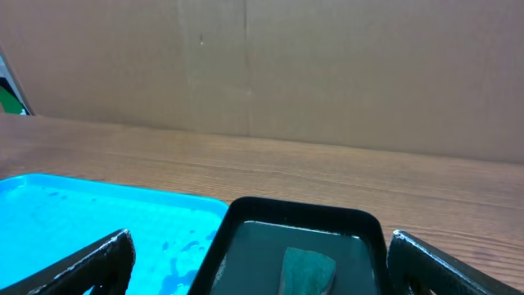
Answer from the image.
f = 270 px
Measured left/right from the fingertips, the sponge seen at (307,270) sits 4.7 cm right.
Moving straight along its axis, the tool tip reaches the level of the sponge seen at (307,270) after 11.7 cm.
